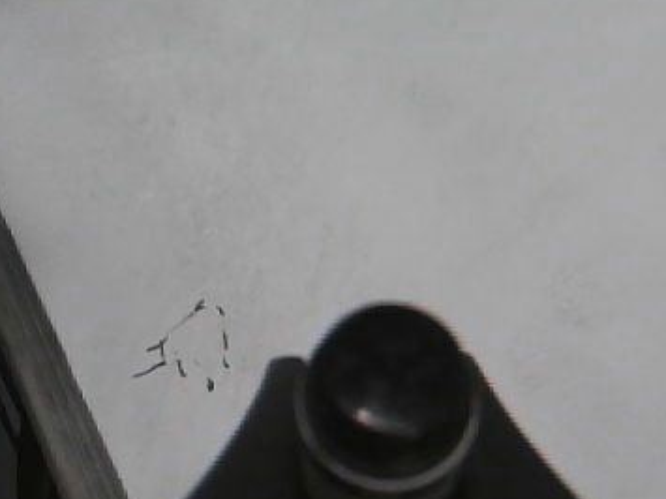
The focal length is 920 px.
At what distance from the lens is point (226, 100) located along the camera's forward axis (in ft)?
1.222

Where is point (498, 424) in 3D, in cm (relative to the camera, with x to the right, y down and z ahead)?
(1.7, 1.8, 9.5)

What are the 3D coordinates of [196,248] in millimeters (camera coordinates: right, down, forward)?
(-51, -1, 349)

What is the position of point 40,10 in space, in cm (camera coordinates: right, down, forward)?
(-14.1, -11.6, 44.5)

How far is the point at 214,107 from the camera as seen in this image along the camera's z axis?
1.226 ft

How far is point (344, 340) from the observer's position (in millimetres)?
84

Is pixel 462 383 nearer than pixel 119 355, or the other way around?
pixel 462 383

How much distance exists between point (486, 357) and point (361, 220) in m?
0.069

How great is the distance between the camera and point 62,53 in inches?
16.75

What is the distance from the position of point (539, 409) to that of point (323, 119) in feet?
0.453

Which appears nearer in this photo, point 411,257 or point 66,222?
point 411,257

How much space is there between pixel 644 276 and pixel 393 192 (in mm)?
92

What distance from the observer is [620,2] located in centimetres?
31.5

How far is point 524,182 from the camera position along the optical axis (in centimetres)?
30.5

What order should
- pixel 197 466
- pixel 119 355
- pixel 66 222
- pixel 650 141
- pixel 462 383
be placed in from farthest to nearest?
pixel 66 222 → pixel 119 355 → pixel 197 466 → pixel 650 141 → pixel 462 383

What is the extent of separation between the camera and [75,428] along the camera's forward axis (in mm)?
335

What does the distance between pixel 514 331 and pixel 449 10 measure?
0.131m

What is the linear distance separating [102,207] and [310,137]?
3.67 inches

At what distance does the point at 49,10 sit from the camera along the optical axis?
44.2cm

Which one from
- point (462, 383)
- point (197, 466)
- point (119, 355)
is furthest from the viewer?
point (119, 355)

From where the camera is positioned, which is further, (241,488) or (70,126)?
(70,126)

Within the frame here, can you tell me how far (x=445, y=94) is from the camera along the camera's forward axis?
0.330 metres

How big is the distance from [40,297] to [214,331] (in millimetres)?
83
